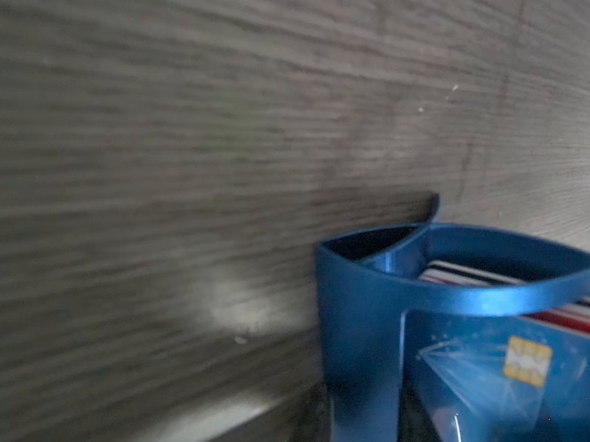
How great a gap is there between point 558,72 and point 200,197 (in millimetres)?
140

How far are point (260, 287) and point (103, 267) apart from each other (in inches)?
1.12

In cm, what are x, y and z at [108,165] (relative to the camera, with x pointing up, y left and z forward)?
(0.8, 2.6, 5.6)

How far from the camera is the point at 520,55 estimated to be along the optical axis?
0.332 ft

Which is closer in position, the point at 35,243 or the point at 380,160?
the point at 35,243

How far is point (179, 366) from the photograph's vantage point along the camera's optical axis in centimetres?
7.3

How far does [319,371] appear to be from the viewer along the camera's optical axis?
0.312ft

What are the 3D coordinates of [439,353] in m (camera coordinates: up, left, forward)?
(-0.029, -0.034, 0.077)

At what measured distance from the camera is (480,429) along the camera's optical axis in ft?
0.252

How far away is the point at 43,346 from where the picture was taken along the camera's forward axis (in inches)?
2.34

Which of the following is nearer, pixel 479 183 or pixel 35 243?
pixel 35 243

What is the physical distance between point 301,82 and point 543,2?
9.6 centimetres

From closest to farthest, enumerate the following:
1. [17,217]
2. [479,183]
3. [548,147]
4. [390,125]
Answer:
[17,217], [390,125], [479,183], [548,147]

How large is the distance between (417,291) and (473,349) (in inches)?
0.91

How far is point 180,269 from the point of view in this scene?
0.218ft

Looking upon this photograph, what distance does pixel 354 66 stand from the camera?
0.233ft

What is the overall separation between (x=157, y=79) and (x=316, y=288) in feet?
0.173

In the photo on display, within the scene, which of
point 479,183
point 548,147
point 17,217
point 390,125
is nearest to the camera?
point 17,217

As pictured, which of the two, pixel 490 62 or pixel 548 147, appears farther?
pixel 548 147

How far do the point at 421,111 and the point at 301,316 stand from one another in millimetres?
57

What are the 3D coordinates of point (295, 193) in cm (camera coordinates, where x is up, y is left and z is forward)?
(0.5, -0.1, 7.3)

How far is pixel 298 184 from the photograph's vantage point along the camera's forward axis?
7.3cm

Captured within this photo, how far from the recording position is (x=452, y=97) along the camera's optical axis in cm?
8.9
